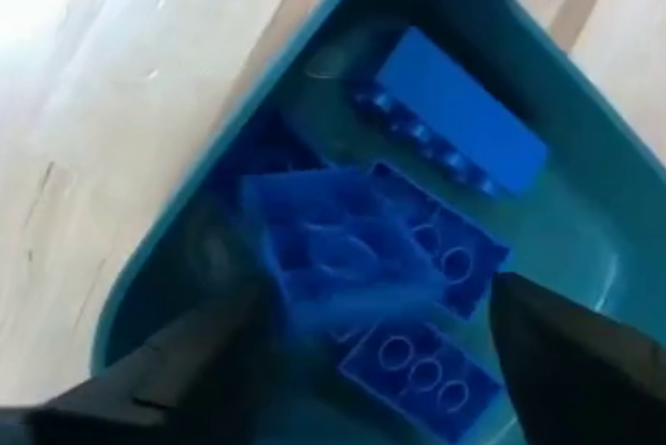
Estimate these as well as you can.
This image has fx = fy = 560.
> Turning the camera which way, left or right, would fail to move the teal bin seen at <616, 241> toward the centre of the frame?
left
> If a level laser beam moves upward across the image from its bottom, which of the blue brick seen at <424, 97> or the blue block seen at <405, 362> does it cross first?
the blue block
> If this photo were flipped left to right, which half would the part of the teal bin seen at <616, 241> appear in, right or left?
left
